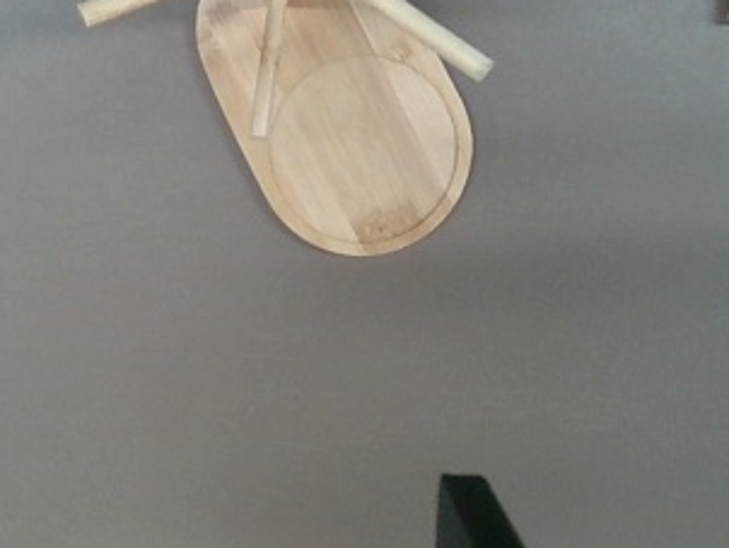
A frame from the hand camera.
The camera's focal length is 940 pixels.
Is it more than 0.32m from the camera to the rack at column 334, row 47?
Yes.
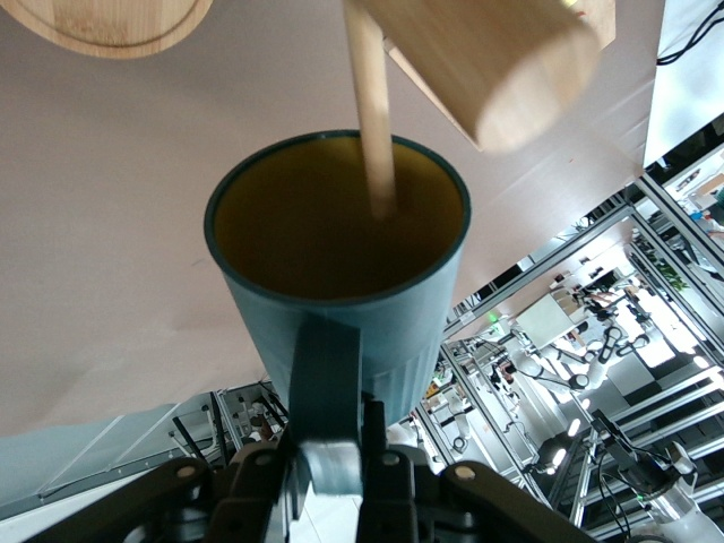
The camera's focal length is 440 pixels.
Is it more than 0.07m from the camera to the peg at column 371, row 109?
Yes.
